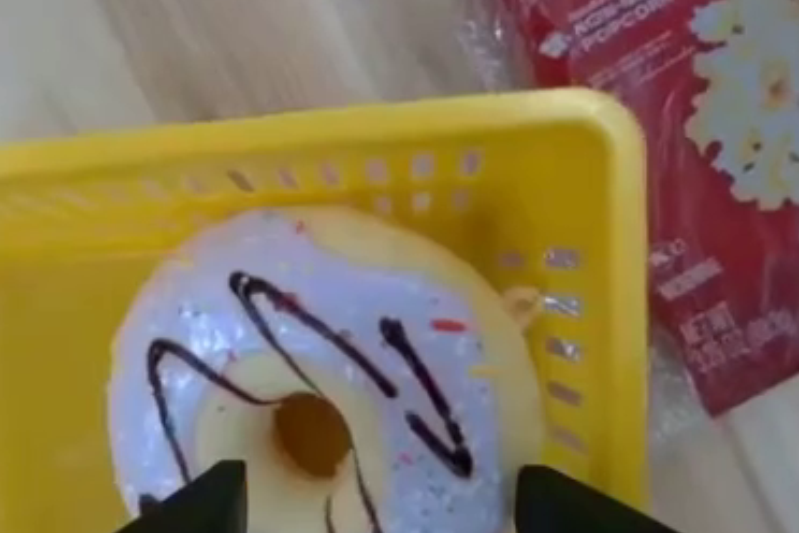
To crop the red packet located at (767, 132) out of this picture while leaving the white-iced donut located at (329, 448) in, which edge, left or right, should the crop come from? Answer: right
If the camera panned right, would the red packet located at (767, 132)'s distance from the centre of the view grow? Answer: no
